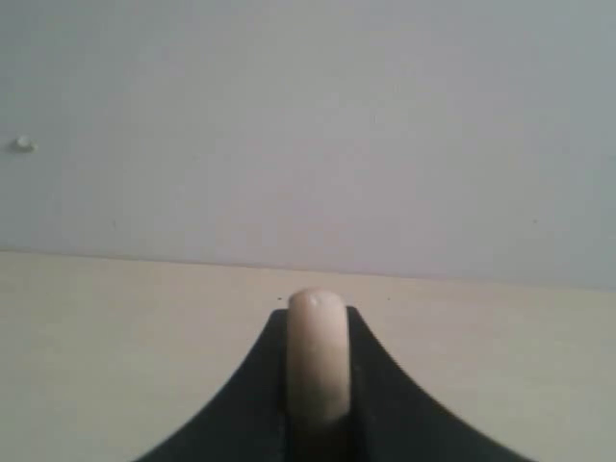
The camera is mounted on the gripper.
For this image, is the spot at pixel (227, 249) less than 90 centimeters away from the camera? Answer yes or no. Yes
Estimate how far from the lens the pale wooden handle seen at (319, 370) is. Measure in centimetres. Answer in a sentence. The pale wooden handle seen at (319, 370) appears at a camera distance of 9.0 centimeters.
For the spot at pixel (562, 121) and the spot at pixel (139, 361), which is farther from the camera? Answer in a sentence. When the spot at pixel (562, 121) and the spot at pixel (139, 361) are compared by camera distance, the farther is the spot at pixel (562, 121).
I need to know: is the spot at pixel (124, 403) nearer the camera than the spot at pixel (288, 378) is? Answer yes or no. No
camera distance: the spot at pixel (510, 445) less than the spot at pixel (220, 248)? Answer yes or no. Yes
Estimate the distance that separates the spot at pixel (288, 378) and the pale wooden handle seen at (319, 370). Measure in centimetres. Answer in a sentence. As the crow flies, the spot at pixel (288, 378) to the pale wooden handle seen at (319, 370) is 0.7 centimeters.
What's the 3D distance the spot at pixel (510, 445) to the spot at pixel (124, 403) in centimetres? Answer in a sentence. The spot at pixel (510, 445) and the spot at pixel (124, 403) are 27.3 centimeters apart.
